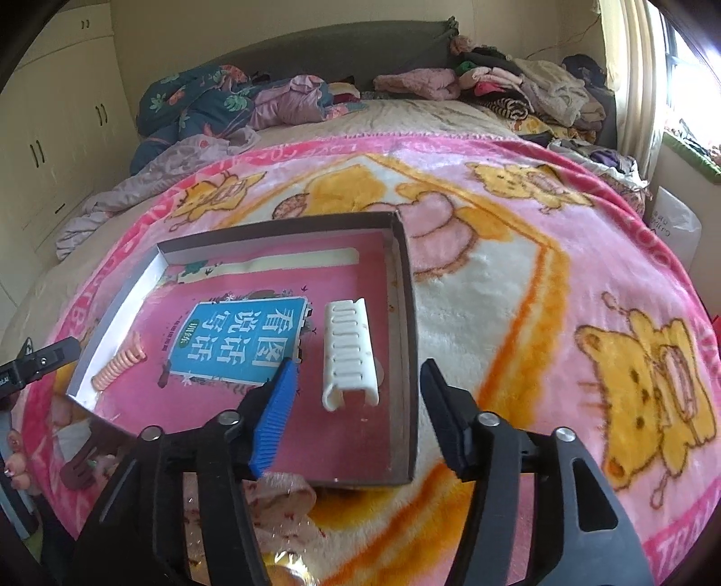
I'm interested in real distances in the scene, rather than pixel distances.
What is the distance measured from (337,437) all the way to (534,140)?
1559 mm

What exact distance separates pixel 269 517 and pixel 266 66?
2212mm

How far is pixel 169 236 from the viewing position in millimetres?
378

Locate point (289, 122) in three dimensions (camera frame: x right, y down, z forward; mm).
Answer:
(-305, -766, 1020)

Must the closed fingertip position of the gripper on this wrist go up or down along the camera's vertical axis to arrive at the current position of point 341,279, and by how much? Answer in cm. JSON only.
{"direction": "up", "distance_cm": 5.2}

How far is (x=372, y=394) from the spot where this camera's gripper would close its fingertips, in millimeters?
16

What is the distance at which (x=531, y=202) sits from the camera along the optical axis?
327mm

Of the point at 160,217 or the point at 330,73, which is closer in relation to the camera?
the point at 160,217

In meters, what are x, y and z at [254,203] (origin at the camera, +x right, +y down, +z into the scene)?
(-0.165, -0.149, 0.402)

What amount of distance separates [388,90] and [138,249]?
158.2 cm

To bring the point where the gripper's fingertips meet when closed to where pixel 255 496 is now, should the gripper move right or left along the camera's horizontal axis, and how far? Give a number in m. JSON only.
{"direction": "left", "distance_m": 0.041}

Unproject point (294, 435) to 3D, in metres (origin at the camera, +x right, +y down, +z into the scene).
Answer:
(-0.040, 0.087, 0.155)

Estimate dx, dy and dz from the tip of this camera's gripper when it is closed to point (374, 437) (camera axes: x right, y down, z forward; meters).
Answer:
(0.008, 0.048, 0.021)

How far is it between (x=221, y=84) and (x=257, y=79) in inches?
25.13

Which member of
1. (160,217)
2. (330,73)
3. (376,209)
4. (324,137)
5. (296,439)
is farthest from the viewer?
(330,73)

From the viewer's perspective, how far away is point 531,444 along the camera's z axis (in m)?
0.063

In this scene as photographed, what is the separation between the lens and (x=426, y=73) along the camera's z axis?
1144mm

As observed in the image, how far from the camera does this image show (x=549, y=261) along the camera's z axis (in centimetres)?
23.7

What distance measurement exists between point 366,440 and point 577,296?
8.90 inches

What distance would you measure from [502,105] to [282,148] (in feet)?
3.970

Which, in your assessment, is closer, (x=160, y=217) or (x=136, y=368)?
(x=136, y=368)

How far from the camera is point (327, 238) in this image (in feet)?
0.914

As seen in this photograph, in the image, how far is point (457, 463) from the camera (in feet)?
0.208

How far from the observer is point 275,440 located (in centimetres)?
8.0

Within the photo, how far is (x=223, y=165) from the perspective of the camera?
0.556 meters

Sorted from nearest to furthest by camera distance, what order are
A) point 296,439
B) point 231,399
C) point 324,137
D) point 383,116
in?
point 296,439 < point 231,399 < point 324,137 < point 383,116

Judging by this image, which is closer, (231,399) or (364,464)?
(364,464)
